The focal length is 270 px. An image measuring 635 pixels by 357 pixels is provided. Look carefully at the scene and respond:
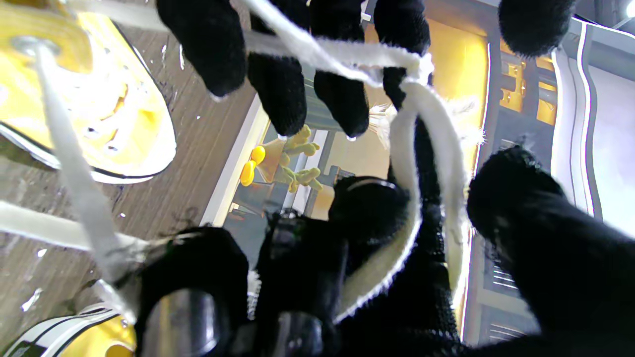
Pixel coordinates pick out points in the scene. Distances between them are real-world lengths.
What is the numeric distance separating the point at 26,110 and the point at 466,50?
0.81 metres

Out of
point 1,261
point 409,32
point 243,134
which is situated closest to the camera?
point 409,32

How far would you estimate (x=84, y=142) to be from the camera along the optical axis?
0.14 metres

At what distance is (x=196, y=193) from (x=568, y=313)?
1.543 ft

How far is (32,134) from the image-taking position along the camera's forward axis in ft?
0.39

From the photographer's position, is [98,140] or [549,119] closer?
[98,140]

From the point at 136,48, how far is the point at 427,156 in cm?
24.6

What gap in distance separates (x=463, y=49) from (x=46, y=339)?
870 mm

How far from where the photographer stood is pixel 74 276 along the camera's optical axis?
23.7cm

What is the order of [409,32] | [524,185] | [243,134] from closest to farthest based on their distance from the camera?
[524,185], [409,32], [243,134]

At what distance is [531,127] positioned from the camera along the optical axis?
64.8 centimetres

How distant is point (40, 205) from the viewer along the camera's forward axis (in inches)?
7.09

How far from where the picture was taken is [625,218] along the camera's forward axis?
615 mm

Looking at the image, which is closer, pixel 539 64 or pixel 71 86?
pixel 71 86

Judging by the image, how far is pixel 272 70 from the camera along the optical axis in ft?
0.32

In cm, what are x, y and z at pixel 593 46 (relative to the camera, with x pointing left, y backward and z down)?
(-74.9, -71.3, -36.9)

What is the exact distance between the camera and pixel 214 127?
0.44 m

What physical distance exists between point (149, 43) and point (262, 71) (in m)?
0.20

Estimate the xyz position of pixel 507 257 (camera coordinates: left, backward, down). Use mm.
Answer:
(-43, -60, 16)

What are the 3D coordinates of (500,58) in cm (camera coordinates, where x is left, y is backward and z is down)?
(-46.9, -68.0, -31.5)

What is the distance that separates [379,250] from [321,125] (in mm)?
527

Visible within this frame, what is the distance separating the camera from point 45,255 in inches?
7.83
